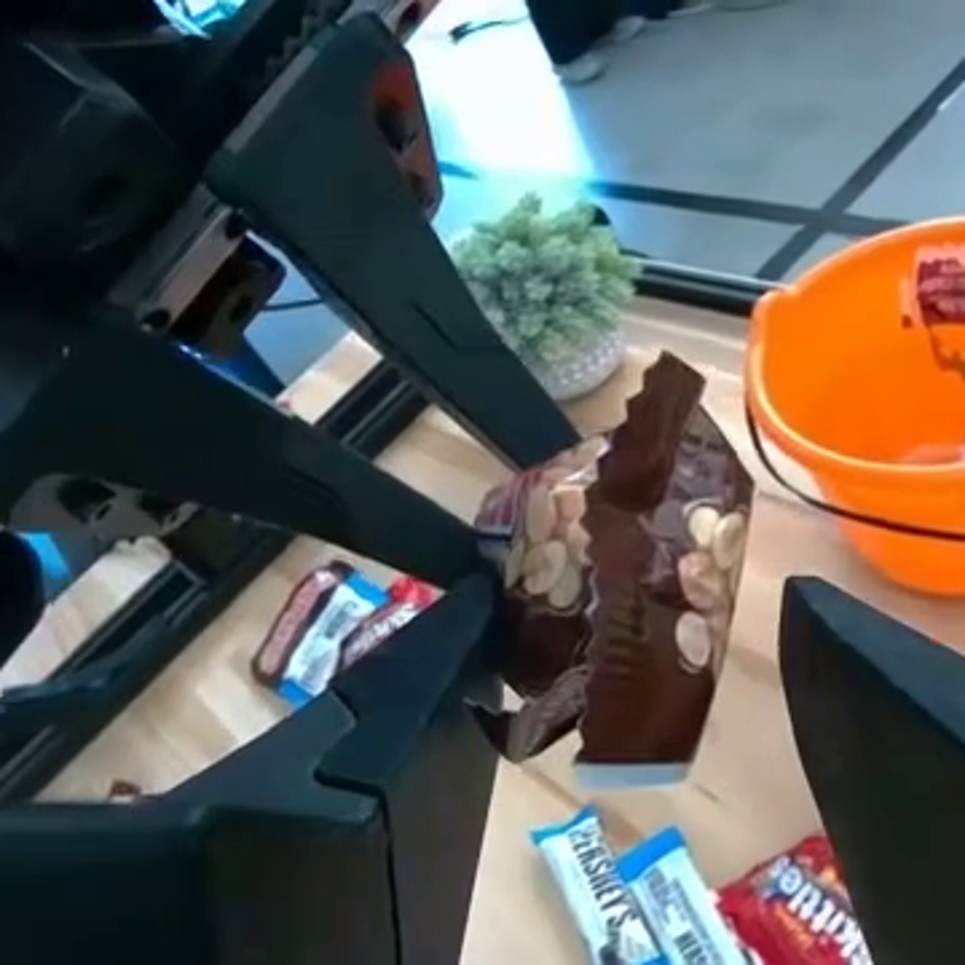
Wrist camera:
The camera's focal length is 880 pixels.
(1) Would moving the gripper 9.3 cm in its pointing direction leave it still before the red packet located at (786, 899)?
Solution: Yes.
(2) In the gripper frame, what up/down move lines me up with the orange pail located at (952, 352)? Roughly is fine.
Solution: 5 cm down.
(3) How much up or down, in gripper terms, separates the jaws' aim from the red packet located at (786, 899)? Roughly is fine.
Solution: 24 cm down.
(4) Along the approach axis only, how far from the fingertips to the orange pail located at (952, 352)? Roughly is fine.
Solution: 36 cm.
